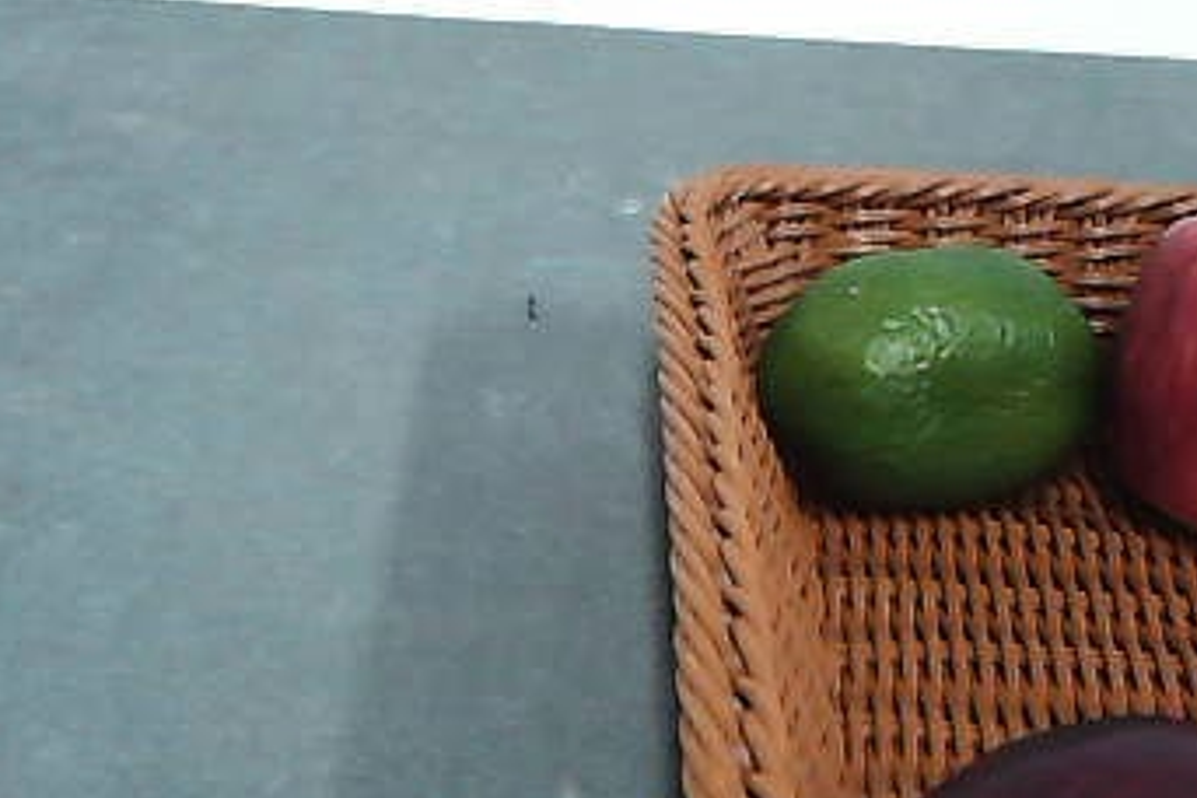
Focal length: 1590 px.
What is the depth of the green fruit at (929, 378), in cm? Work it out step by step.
True span ~ 5.7 cm
Endpoints: (929, 250), (929, 505)
Apparent span = 505 - 250 = 255 px
Depth = focal length * true span / apparent span = 1590 * 5.7 / 255 = 35.5 cm
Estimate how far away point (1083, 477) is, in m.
0.38
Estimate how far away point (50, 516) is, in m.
0.36
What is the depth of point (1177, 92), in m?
0.69
